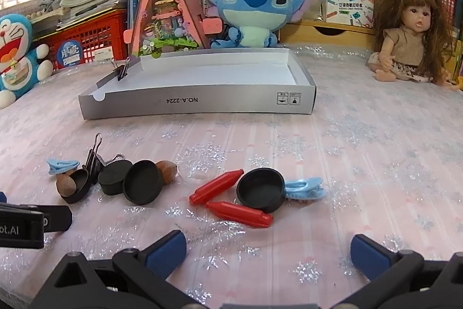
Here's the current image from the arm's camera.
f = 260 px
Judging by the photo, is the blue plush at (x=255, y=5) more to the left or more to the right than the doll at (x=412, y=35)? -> left
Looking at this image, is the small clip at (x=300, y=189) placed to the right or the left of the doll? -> left
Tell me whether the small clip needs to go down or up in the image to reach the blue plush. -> up
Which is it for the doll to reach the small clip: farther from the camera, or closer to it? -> closer
